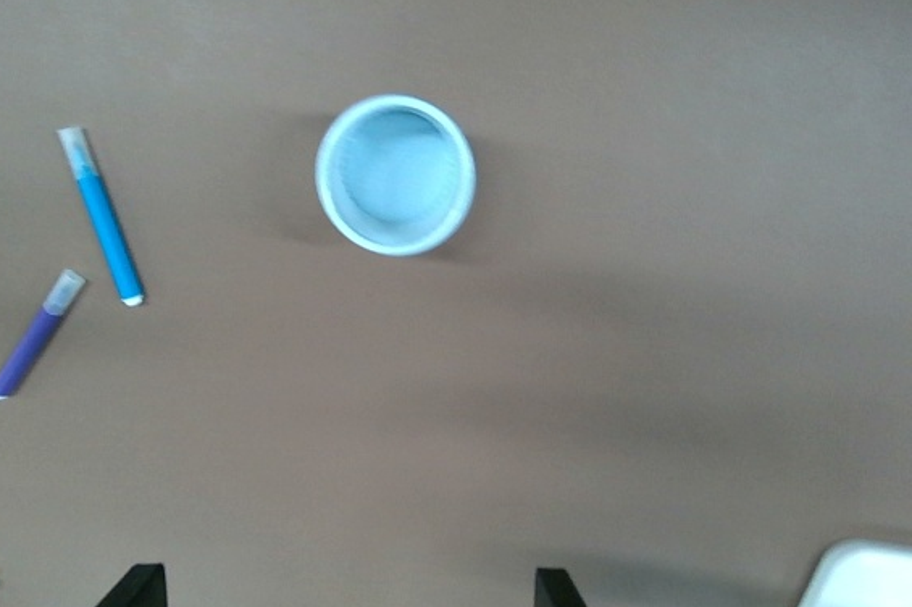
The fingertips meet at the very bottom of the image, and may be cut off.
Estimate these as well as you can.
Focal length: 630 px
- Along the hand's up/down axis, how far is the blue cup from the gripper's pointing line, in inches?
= 6.6 up
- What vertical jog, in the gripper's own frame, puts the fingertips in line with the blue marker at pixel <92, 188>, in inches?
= 5.8 up
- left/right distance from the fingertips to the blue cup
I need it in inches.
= 0.4 to the right
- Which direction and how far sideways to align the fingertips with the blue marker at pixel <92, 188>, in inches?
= 8.2 to the left
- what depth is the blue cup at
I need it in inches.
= 17.7
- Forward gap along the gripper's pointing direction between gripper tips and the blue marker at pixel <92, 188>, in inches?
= 12.2
